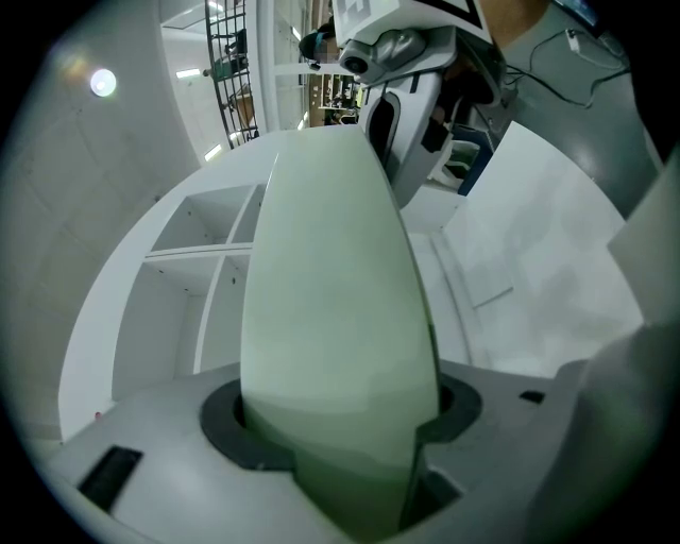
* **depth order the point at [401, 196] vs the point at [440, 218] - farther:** The point at [440, 218]
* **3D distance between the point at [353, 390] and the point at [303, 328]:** 2.7 cm
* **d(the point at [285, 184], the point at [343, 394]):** 11.0 cm
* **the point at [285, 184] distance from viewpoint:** 8.9 cm
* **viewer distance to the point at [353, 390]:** 4.6 cm
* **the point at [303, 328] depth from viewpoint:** 5.5 cm
